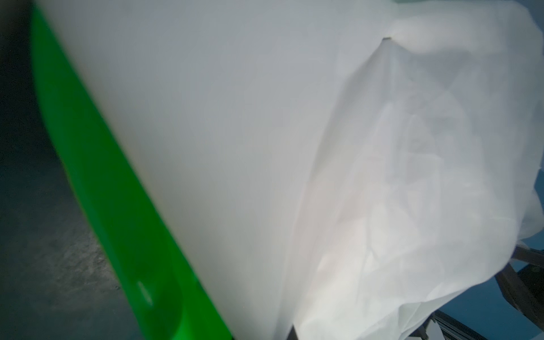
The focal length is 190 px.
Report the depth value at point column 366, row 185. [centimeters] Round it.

The scene depth at point column 366, row 185 is 11 centimetres.

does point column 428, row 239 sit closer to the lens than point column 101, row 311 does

yes

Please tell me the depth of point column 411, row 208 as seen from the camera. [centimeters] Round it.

As far as I can tell, point column 411, row 208 is 11 centimetres from the camera.

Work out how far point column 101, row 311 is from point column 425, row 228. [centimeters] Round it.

Straight-line distance, point column 101, row 311 to point column 425, row 228: 25 centimetres.

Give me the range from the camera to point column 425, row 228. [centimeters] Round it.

Relative to the camera, point column 425, row 228 sits at a depth of 12 centimetres.

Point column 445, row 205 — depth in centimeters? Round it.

As far as I can tell, point column 445, row 205 is 12 centimetres from the camera.

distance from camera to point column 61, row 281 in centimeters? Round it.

The z-distance from the camera to point column 61, row 281 is 13 centimetres.

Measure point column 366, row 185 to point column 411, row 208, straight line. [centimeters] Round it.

In the real scene, point column 366, row 185 and point column 411, row 208 are separated by 3 centimetres, point to point.

